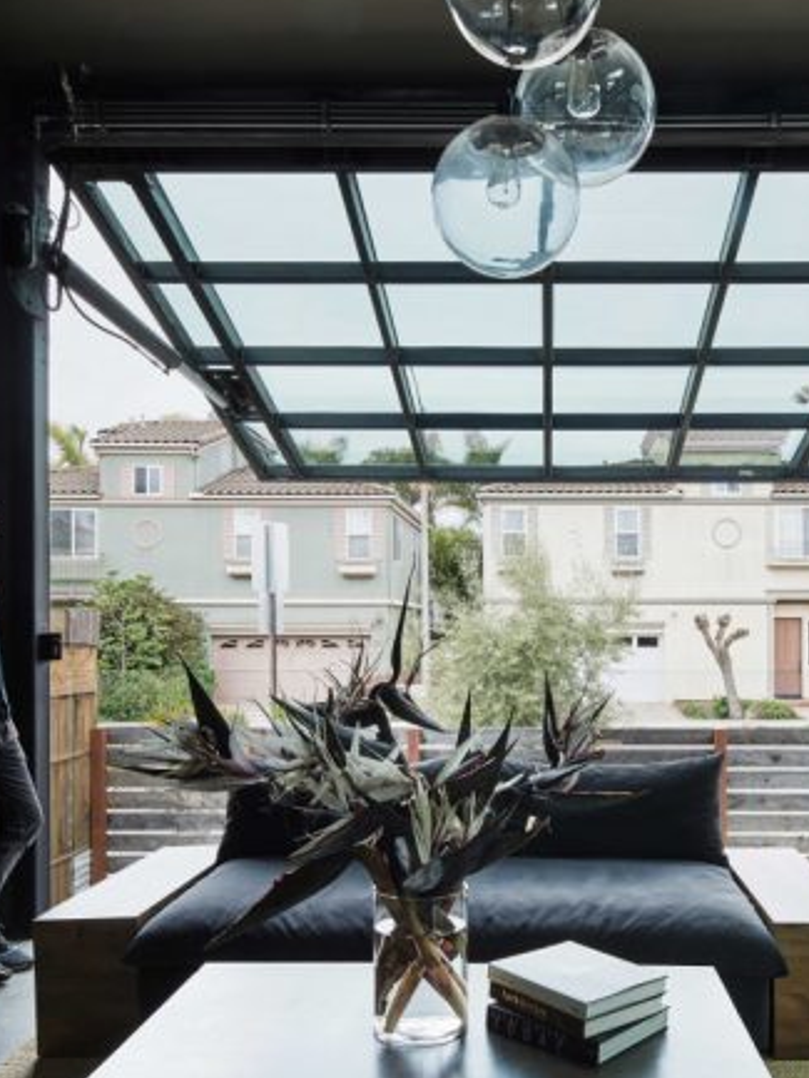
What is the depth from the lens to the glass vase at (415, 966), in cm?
178.2
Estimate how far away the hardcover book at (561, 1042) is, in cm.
175.3
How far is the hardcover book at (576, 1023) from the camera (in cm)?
175.0
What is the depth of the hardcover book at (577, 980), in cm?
179.3
